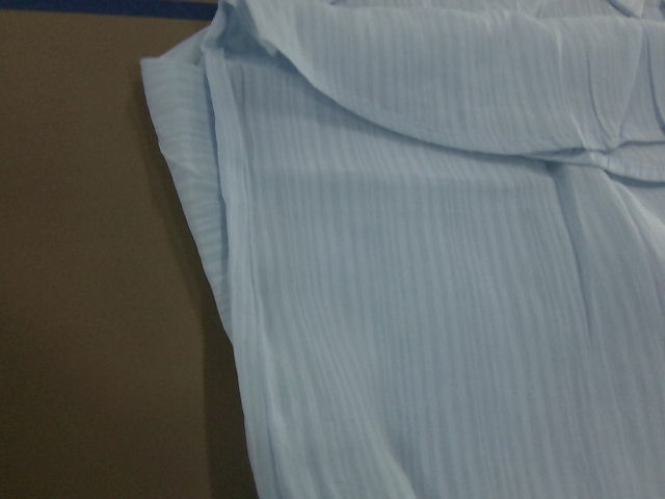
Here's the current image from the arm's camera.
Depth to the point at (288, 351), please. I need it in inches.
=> Roughly 7.2 inches.
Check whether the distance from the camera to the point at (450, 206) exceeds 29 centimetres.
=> No.
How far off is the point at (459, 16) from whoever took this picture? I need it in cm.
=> Roughly 23.5 centimetres.
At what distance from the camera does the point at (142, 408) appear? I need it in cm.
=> Roughly 17.2 centimetres.
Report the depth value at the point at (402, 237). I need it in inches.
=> Roughly 8.1 inches.
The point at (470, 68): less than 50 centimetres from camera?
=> Yes.
